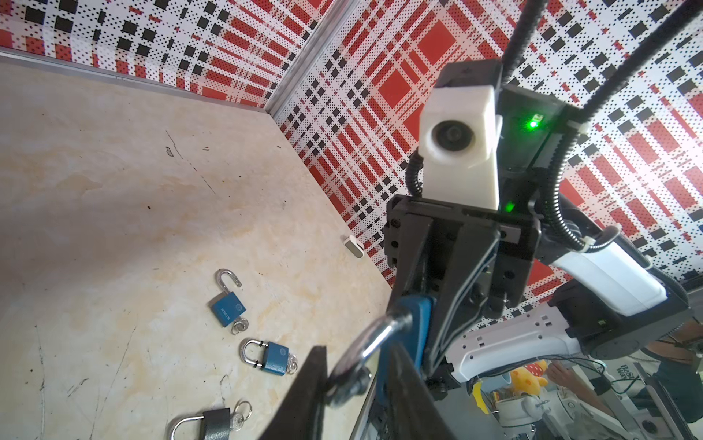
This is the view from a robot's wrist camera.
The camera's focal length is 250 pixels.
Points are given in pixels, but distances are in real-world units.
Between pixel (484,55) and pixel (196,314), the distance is 0.77 m.
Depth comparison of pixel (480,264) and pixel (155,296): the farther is pixel (155,296).
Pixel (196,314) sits 0.34 m from the camera.
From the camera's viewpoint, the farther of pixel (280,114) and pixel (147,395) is pixel (280,114).
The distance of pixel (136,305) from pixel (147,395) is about 0.09 m.
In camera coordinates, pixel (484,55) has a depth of 0.60 m.
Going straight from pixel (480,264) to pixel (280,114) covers 0.86 m.
